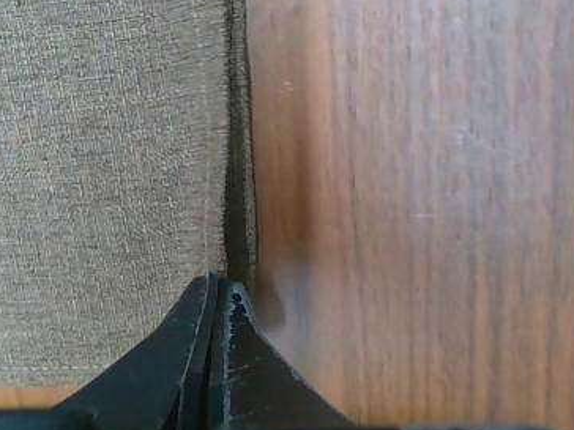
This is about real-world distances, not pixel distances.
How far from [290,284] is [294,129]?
0.140 feet

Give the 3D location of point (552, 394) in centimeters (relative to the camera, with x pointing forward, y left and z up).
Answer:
(17.6, -7.4, -5.0)

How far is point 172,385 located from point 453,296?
0.335ft

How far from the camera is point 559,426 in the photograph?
179 mm

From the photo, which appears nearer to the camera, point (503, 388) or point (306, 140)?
point (306, 140)

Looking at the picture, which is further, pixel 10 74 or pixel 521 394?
pixel 521 394

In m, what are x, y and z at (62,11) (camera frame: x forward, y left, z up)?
(0.145, 0.055, 0.050)

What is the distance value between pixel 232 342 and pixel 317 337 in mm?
75

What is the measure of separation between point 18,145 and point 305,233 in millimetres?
79

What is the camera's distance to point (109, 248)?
166 millimetres

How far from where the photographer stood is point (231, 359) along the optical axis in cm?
9.4

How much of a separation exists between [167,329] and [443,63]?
0.09 meters

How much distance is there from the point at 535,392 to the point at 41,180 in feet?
0.48

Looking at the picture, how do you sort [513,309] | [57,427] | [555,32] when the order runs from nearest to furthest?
[57,427] < [555,32] < [513,309]

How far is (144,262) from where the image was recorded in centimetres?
16.7

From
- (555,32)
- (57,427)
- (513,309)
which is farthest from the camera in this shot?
(513,309)

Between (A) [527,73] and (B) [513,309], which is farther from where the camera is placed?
(B) [513,309]

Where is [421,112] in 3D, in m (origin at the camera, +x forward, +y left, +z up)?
(0.150, -0.033, 0.025)

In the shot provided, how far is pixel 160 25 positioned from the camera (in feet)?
0.48

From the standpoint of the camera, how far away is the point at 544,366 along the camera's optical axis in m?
0.17

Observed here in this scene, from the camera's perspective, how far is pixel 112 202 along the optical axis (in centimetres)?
16.2

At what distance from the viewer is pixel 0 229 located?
0.17m

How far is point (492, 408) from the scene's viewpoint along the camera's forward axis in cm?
17.8
